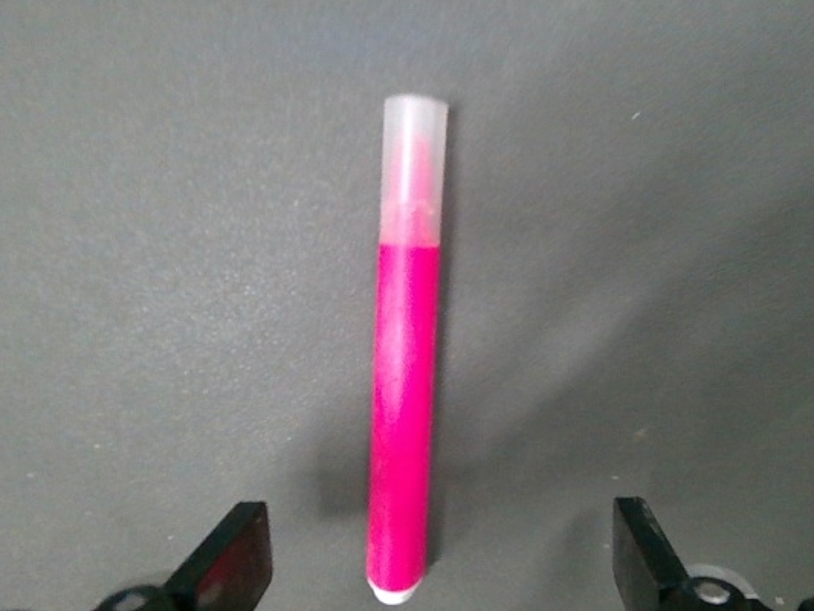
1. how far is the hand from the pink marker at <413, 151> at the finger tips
105 millimetres.
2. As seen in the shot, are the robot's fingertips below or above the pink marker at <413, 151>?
Below.
